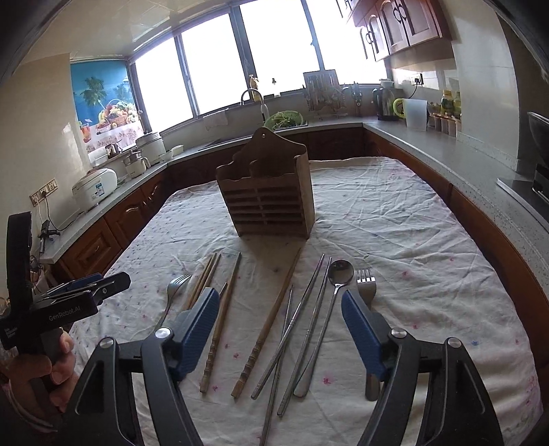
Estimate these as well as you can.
the surface at (383, 131) vs the surface at (212, 154) farther = surface at (212, 154)
the surface at (403, 327) to the surface at (450, 146) straight line (millimeters) = 708
the surface at (403, 327) observed depth (millimeters) = 186
the surface at (208, 73) camera depth (millimeters) = 1582
